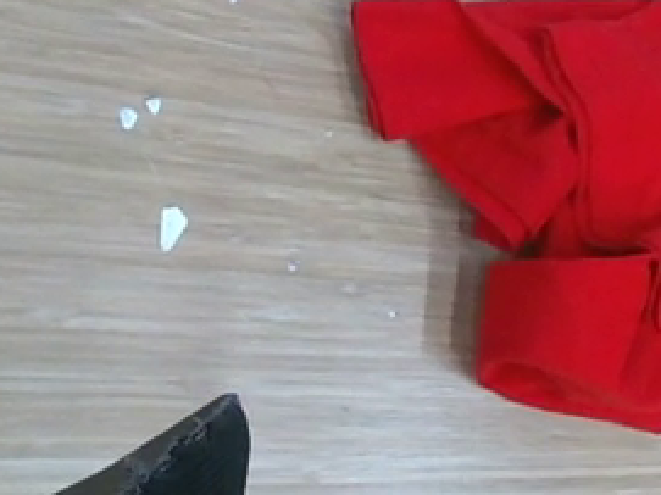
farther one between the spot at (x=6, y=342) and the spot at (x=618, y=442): spot at (x=618, y=442)
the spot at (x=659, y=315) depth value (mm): 368
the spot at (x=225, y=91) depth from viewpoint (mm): 375
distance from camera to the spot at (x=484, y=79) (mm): 383
